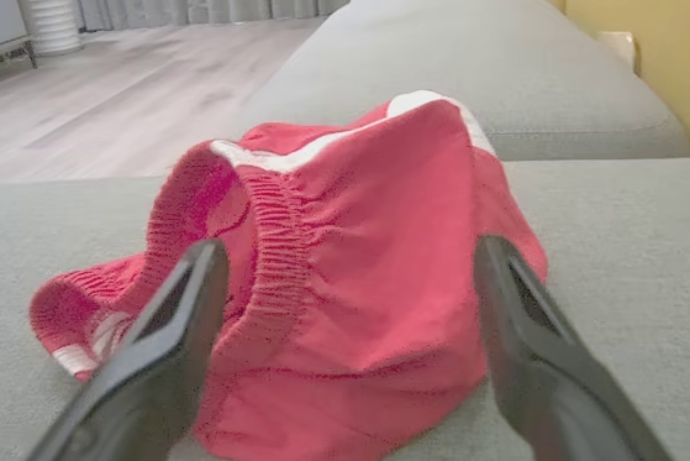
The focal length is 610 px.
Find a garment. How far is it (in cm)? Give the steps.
Position in the image: (348, 211)
Endpoints: (185, 155), (436, 422)
Apparent size = √((436 − 185)² + (422 − 155)²) = 366 px
Real size ≈ 14.6 cm
Depth = focal length × real size / apparent size = 610 × 14.6 / 366 = 24.3 cm
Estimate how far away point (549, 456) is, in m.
0.075
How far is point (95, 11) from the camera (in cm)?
411.3
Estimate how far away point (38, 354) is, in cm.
30.2
